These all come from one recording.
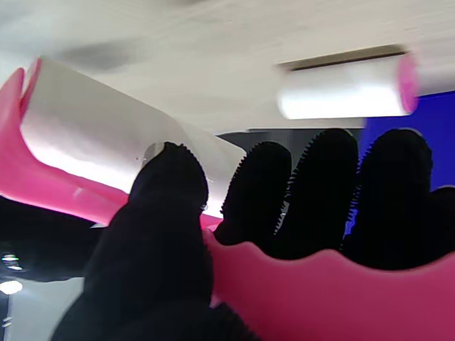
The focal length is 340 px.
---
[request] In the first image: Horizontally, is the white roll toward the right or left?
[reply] Right
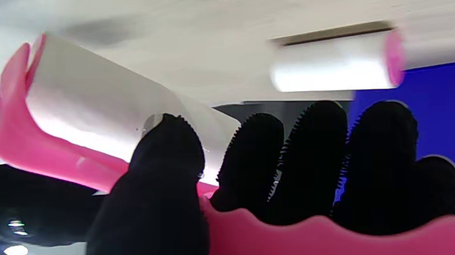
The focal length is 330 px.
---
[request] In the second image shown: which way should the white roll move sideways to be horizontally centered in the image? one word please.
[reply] Left
